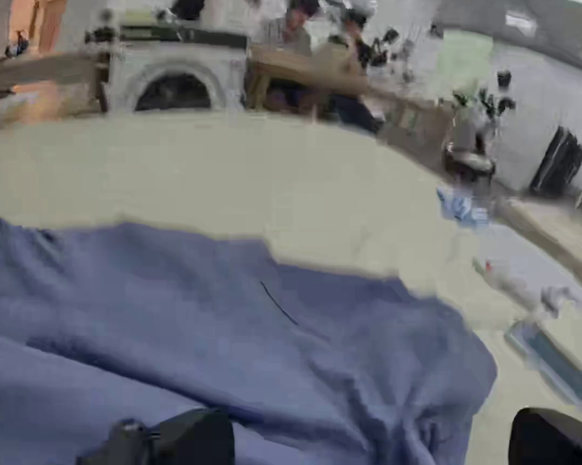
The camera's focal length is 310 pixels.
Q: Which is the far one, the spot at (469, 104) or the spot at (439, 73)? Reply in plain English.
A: Looks like the spot at (439, 73).
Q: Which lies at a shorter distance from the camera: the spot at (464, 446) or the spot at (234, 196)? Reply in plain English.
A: The spot at (464, 446) is the nearer one.
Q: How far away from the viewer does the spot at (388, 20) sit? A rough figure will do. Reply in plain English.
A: 533 cm from the camera.
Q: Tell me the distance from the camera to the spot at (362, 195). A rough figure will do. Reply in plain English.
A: About 58 cm.
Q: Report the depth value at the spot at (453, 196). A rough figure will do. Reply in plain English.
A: That's 66 cm.
